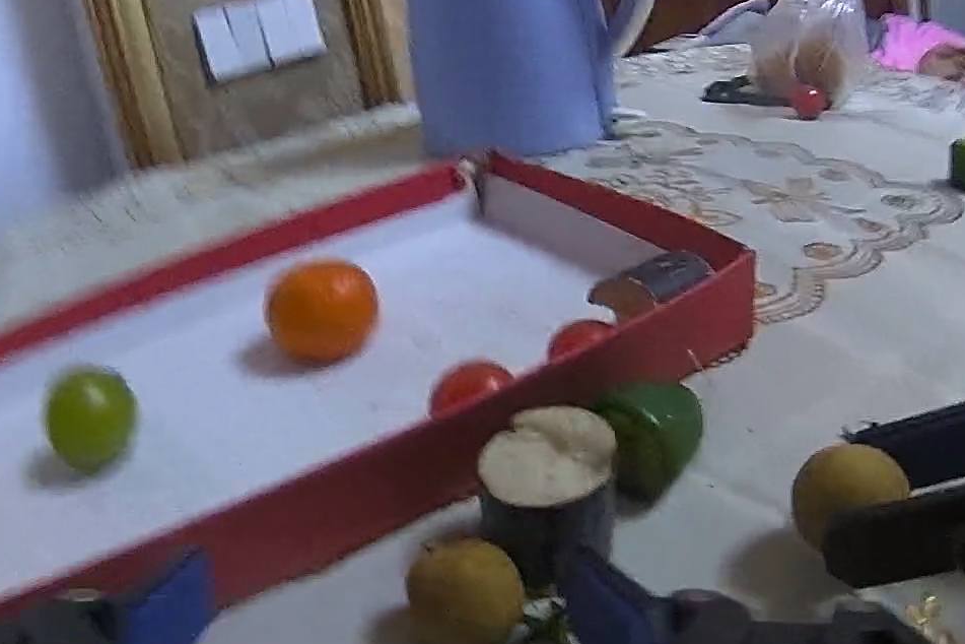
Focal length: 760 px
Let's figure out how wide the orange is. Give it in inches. About 1.7 inches.
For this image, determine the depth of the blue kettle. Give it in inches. 18.5 inches, roughly.
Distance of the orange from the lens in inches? It's roughly 11.1 inches from the lens.
